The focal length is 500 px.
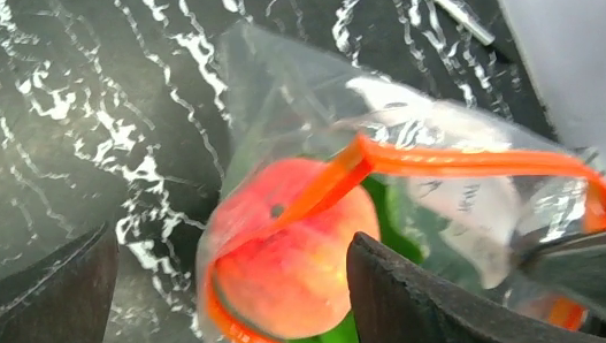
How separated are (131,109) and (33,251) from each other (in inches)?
5.31

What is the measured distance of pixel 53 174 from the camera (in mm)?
360

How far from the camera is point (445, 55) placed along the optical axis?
0.59 m

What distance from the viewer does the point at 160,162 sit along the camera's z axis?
406 millimetres

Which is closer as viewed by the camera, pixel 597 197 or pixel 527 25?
pixel 597 197

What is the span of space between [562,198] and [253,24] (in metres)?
0.33

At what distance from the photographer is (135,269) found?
390 mm

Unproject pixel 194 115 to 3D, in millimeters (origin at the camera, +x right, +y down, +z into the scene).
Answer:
(-95, -48, 426)

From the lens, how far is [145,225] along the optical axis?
0.40 m

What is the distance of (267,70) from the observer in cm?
45.6

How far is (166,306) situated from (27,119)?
0.611ft

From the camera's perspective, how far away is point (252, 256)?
204mm

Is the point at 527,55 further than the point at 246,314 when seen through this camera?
Yes

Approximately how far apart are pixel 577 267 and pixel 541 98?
1.763 feet

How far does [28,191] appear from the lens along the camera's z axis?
35.0cm

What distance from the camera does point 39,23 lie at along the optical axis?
1.186ft

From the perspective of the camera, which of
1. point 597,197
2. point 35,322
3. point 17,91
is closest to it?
point 35,322

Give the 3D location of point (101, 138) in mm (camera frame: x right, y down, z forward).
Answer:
(-162, -26, 382)

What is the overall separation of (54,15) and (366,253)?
0.35 m

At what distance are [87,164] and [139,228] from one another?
0.07 m

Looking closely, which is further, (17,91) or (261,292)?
(17,91)

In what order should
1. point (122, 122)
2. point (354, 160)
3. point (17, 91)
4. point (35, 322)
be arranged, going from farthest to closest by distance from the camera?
point (122, 122) > point (17, 91) > point (354, 160) > point (35, 322)

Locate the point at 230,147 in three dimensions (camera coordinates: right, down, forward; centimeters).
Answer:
(-6.6, -2.1, 44.2)
